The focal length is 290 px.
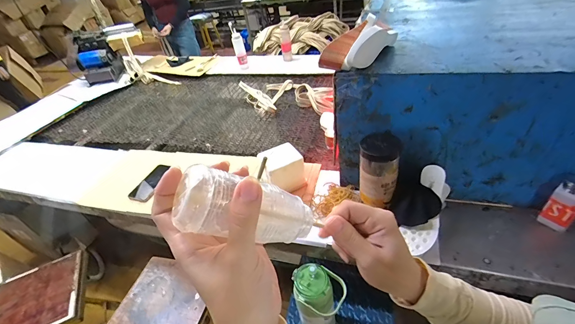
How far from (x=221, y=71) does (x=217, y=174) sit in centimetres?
165.2

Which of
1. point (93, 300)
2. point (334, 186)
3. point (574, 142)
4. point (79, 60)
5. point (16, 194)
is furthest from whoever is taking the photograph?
point (79, 60)

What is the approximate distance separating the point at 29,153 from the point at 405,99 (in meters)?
1.507

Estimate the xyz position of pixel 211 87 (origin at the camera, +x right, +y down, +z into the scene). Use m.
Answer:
(-0.446, -0.438, 1.706)

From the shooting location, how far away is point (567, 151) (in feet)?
1.980

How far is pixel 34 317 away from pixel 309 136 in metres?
1.126

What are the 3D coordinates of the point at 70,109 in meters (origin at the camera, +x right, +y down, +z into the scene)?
(-1.181, -0.287, 1.597)

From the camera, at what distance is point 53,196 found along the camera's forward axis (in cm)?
104.2

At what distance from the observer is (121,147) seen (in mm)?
1207

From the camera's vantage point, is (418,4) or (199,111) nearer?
(418,4)

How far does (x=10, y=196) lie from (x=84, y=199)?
16.36 inches

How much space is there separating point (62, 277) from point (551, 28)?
1.699m

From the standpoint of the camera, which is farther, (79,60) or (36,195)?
(79,60)

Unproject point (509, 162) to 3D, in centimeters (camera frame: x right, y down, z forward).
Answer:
(51.9, 0.1, 65.6)

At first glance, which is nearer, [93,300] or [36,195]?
[36,195]

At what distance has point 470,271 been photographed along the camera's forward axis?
62.6 centimetres

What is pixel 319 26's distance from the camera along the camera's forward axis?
2041 mm

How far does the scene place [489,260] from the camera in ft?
2.050

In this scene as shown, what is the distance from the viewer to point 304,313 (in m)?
0.718

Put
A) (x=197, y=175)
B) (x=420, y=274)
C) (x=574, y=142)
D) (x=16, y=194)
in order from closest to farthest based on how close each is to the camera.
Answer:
1. (x=197, y=175)
2. (x=420, y=274)
3. (x=574, y=142)
4. (x=16, y=194)

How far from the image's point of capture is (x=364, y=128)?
70.0 cm

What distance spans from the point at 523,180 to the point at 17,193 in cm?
162.7

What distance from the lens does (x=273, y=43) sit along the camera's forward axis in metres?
1.915
